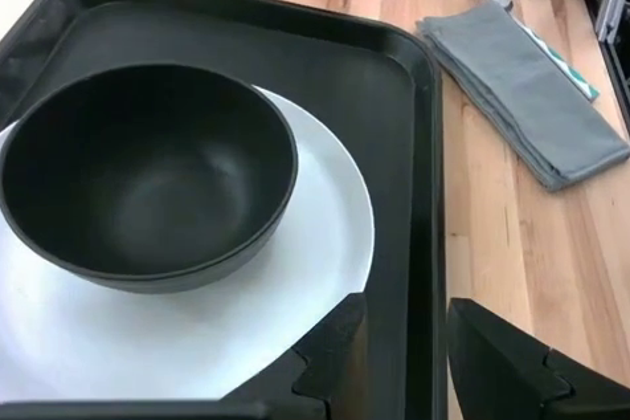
the napkin at (523,86) vertical displacement from gripper boresight, wrist camera - up 5.1 cm
the napkin at (523,86) L-R distance from jaws - right 14.9 cm
depth at the napkin at (523,86) - 44.5 cm
